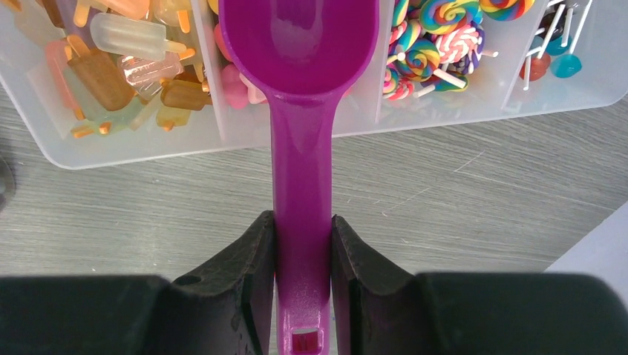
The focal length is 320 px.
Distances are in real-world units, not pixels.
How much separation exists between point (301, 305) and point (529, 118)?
0.237m

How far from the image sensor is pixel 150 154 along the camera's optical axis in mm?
141

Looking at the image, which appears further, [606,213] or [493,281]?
[606,213]

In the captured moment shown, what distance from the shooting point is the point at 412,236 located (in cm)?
31.1

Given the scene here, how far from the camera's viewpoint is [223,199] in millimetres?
234

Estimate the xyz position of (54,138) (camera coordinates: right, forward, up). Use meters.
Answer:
(-0.109, 0.132, 0.016)

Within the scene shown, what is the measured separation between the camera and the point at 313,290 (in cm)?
12.0

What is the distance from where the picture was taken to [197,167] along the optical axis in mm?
213

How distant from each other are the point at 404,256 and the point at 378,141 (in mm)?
150

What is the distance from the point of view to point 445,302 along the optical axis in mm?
33

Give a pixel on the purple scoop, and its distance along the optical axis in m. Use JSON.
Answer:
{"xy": [300, 44], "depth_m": 0.103}

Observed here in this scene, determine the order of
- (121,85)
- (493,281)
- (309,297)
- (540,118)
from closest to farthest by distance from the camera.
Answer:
(493,281)
(309,297)
(121,85)
(540,118)

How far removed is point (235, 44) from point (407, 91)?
0.114m

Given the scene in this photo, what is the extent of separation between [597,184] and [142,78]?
41.1 centimetres

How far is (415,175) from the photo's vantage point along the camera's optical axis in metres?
0.262

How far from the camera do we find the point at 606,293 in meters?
0.034

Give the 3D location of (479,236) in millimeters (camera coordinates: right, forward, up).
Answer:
(174, 336, -62)

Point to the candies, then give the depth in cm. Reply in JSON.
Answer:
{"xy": [427, 52], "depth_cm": 16.6}

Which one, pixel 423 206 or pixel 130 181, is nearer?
pixel 130 181
